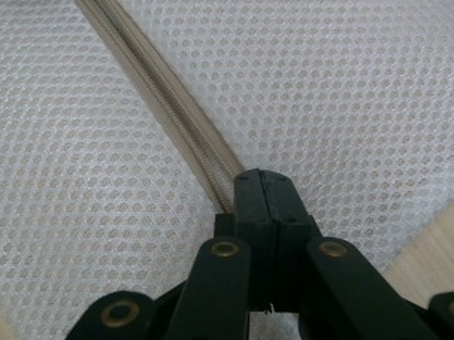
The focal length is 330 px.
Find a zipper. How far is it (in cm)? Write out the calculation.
Location: (154, 82)
Endpoints: (150, 108), (184, 85)
Size in the image = √((184 − 150)² + (108 − 85)²) = 41 px
Physical size ≈ 1.3 cm
Depth = focal length × physical size ÷ size in the image = 330 × 1.3 ÷ 41 = 10.5 cm
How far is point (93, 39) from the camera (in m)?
0.104
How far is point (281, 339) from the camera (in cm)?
8.7
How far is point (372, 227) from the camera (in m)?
0.101
